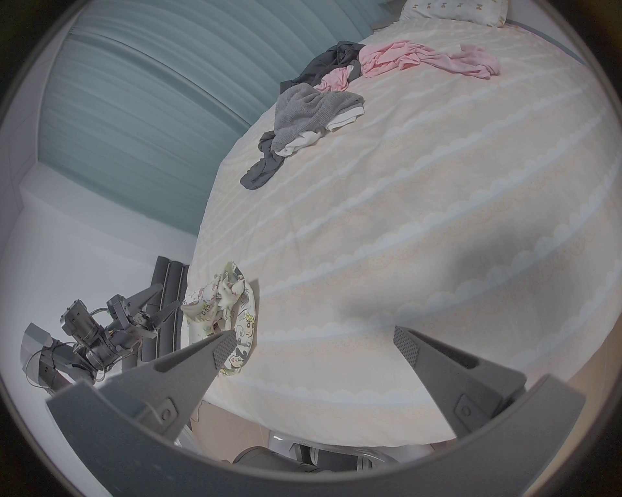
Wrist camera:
From the camera, pixel x=290, y=332 is more distant than pixel x=331, y=396 by 67 mm.
Pixel x=290, y=179 has a depth from the camera of 351 mm.
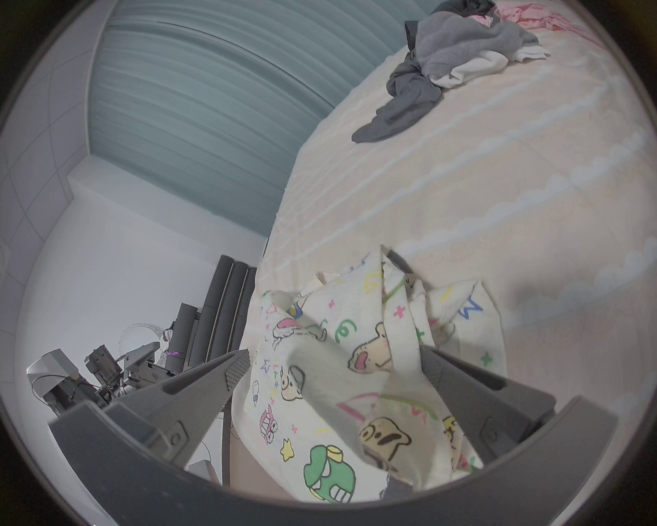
From the camera, pixel x=240, y=230 is more distant than pixel x=170, y=236 by 548 mm.
Pixel x=219, y=162 has a depth from the camera of 1383 mm.
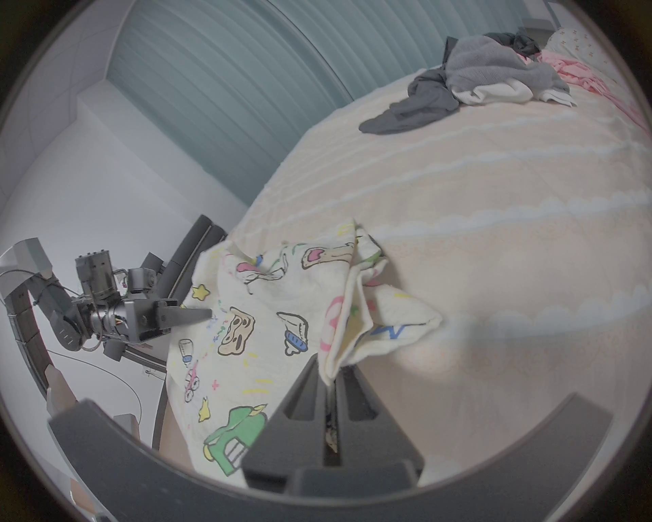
From the camera, pixel x=240, y=205 is more distant than pixel x=176, y=344 by 1867 mm.
Pixel x=479, y=302 has a depth from the camera of 78 mm.
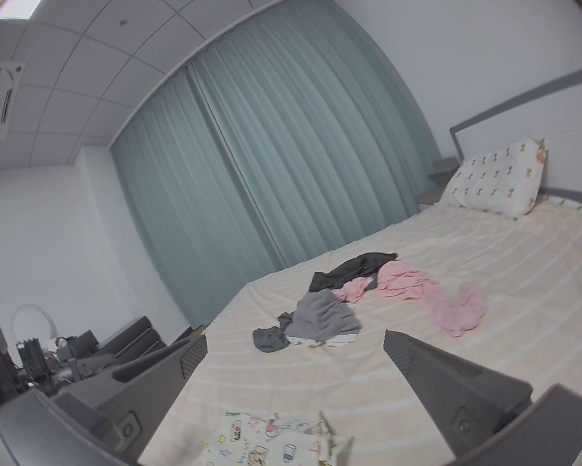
From the camera, pixel x=259, y=274 is more distant than pixel x=377, y=147 by 430 mm.
Pixel x=450, y=166 has a depth from the camera of 1144 mm.
